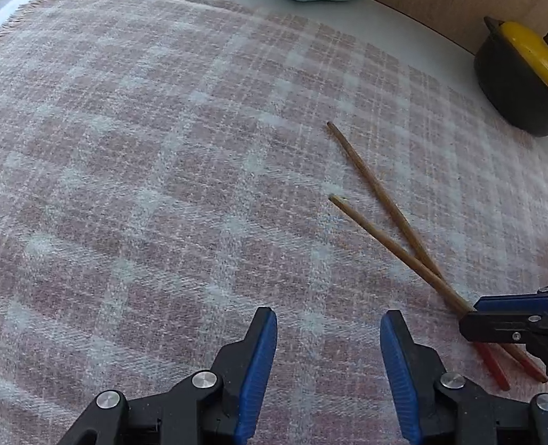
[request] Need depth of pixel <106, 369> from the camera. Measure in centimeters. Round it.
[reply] 12 centimeters
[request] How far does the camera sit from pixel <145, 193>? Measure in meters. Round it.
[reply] 0.16 meters
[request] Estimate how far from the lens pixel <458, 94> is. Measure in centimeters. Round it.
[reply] 29 centimeters
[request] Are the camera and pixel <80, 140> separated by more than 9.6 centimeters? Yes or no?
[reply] Yes
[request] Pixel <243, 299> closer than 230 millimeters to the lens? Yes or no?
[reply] Yes
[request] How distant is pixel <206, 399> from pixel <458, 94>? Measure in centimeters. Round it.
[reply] 35 centimeters
